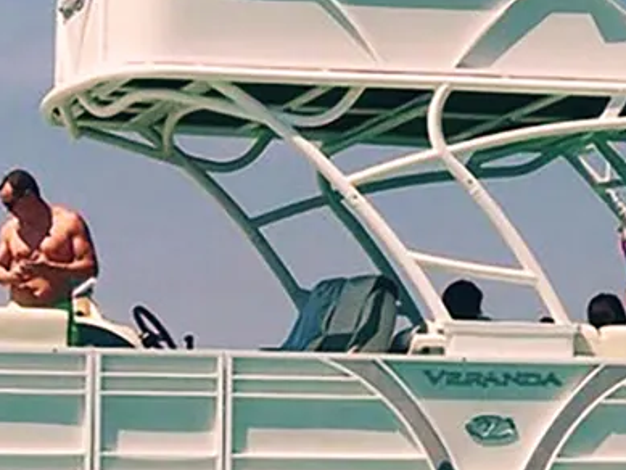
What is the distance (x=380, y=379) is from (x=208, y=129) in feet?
8.28

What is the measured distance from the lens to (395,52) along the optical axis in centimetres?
1084

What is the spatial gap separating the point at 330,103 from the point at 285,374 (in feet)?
6.19

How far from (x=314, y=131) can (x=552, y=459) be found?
2922 millimetres

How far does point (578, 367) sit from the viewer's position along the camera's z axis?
1069 centimetres

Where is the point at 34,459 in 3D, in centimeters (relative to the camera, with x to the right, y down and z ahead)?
(-138, 111, 1017)

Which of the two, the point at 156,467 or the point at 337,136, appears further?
the point at 337,136

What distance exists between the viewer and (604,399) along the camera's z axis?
1074 cm

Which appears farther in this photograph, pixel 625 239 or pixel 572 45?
pixel 625 239

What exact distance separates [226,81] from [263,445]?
1.89 meters

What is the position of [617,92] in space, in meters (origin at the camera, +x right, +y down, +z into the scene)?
(1.64, -0.77, 10.99)

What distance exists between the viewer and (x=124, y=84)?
35.3 ft

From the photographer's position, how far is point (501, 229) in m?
10.6

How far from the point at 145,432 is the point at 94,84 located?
1.86 meters

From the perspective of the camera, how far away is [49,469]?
1018 centimetres

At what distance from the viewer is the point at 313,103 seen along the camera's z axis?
38.2 ft

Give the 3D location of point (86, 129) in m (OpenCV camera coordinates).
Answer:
(-1.32, -0.61, 11.91)

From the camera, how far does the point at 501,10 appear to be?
10941 millimetres

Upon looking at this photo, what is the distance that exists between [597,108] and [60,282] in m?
3.32

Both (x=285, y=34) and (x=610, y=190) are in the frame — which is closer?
(x=285, y=34)

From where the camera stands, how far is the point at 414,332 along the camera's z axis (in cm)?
1111
